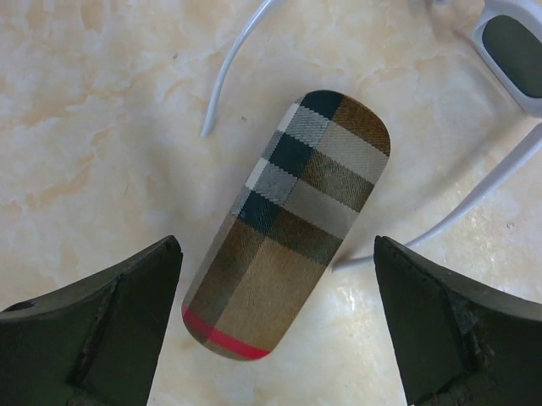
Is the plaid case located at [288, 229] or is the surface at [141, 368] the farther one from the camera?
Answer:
plaid case located at [288, 229]
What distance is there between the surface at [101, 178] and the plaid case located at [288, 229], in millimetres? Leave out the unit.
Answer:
131
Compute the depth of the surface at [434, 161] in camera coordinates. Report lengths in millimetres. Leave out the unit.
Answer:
193
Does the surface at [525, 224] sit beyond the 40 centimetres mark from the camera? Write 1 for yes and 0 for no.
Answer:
0
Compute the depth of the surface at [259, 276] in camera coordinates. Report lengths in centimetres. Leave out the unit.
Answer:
16.9
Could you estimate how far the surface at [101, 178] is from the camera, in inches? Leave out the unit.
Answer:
8.3
